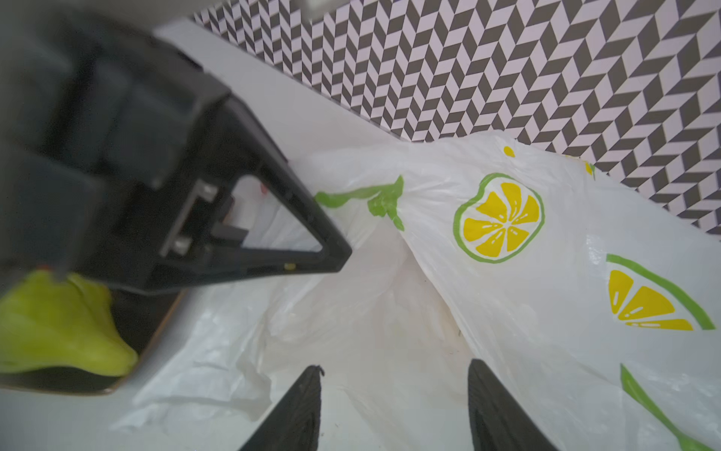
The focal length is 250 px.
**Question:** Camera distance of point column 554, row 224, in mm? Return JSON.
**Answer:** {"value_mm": 191}

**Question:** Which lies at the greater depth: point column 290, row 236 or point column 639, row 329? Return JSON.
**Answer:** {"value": "point column 639, row 329"}

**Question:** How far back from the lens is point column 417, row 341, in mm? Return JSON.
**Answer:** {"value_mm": 282}

